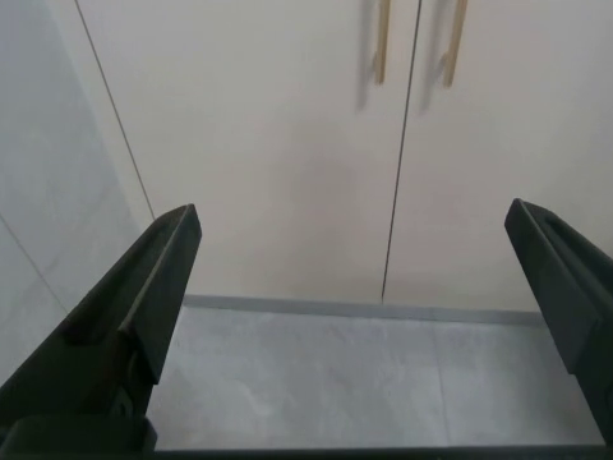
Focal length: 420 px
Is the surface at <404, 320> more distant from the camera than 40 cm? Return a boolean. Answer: True
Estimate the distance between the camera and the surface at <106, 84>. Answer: Approximately 53.9 cm
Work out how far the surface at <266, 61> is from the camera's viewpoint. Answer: Approximately 49.4 cm
